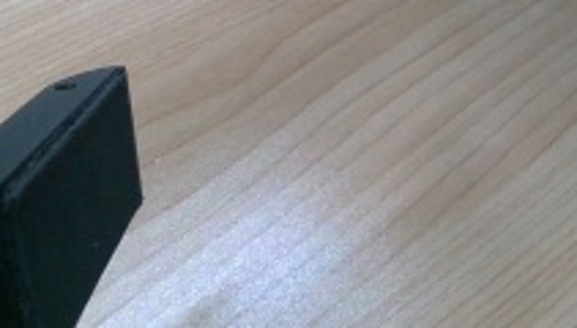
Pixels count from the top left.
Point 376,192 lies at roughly 6.1 inches from the camera.
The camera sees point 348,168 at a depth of 6.3 inches.
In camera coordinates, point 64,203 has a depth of 3.2 inches.
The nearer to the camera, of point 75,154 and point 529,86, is point 75,154.
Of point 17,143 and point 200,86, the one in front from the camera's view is point 17,143.
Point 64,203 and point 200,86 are 3.7 inches apart.
